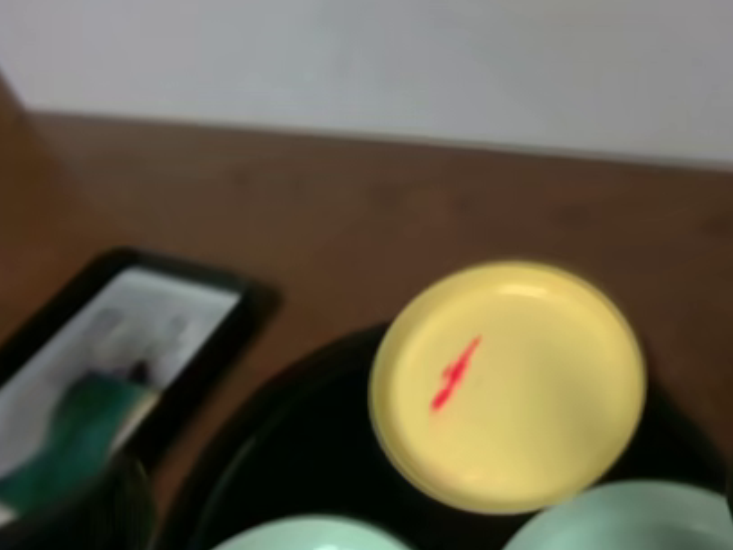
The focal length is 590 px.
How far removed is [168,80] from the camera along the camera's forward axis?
770mm

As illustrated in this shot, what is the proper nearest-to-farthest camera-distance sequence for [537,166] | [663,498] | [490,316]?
[663,498] < [490,316] < [537,166]

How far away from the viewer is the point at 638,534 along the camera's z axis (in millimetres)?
314

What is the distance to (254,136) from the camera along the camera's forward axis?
0.75 m

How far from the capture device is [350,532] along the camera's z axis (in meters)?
0.36

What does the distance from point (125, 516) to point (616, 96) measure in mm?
544

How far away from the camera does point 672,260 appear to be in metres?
0.46

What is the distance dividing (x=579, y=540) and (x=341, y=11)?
51.0cm

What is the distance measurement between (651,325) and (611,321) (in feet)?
0.20

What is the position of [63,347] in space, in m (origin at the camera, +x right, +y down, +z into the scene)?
(-0.269, 0.064, 0.548)

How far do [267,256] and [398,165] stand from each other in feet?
0.58

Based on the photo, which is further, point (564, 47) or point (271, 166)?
point (271, 166)

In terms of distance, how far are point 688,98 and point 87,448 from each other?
1.849 ft

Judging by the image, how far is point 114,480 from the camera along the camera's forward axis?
0.293 feet

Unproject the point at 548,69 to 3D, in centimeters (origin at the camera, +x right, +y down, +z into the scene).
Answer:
(17.0, -19.2, 53.1)

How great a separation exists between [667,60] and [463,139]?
21.9 centimetres

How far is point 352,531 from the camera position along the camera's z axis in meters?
0.36

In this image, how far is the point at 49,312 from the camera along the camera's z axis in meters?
0.55

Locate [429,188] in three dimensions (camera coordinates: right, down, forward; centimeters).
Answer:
(6.6, -8.9, 60.0)

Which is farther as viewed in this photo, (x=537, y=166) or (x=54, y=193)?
(x=54, y=193)

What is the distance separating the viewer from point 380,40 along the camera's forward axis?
0.59 metres

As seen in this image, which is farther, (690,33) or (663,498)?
(690,33)

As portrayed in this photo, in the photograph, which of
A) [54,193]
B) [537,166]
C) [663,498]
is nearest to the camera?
[663,498]
